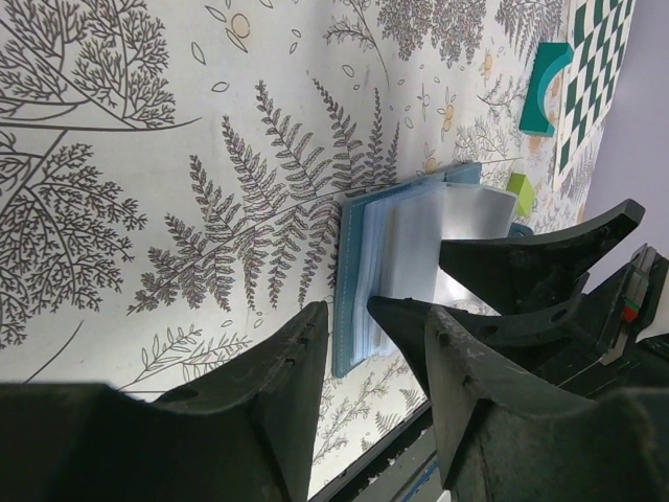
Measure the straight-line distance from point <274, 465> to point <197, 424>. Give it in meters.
It's about 0.035 meters.
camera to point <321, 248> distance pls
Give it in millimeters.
That's 215 millimeters.
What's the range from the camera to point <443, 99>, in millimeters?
About 268 millimeters.
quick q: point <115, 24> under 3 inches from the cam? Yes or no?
No
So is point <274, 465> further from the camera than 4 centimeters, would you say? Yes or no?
Yes
